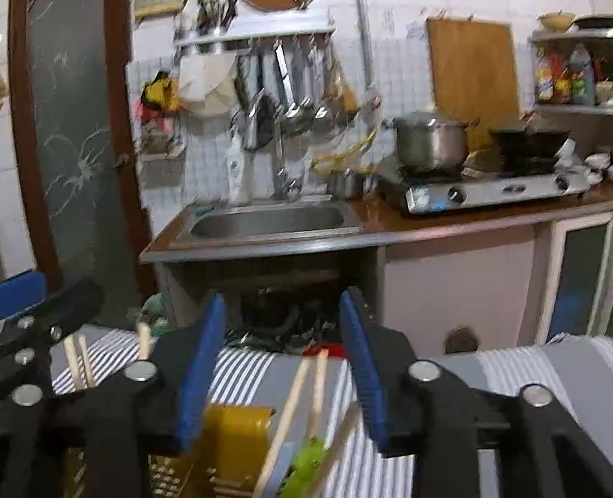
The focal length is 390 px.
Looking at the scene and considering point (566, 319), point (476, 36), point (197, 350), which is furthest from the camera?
point (476, 36)

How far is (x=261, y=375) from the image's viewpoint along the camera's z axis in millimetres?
463

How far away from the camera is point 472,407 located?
0.250ft

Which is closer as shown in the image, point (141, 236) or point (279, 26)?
point (279, 26)

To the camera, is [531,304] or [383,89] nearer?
[531,304]

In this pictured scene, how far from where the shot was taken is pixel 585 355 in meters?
0.398

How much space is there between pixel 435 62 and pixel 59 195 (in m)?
1.686

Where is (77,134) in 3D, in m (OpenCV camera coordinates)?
(-0.951, -0.453, 1.365)

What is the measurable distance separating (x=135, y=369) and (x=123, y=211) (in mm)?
1572

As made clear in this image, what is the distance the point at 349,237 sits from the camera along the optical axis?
0.971 meters

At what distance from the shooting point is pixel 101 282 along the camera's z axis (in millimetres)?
1590

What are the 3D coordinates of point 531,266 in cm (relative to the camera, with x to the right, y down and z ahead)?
(73.8, 7.9, 112.6)

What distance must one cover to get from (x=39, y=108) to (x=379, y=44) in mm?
1463

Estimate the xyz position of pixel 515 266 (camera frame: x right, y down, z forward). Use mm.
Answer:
(667, 76, 1115)

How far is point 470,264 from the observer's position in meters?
1.083

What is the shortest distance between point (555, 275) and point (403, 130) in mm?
693

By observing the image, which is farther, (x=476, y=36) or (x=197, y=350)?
(x=476, y=36)

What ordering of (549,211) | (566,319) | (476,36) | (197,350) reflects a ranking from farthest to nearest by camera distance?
(476,36), (566,319), (549,211), (197,350)

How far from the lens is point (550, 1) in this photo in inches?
51.34

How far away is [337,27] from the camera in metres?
1.298

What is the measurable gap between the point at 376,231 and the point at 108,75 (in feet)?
3.889

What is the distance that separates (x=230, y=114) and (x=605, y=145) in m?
1.817

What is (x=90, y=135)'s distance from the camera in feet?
4.494
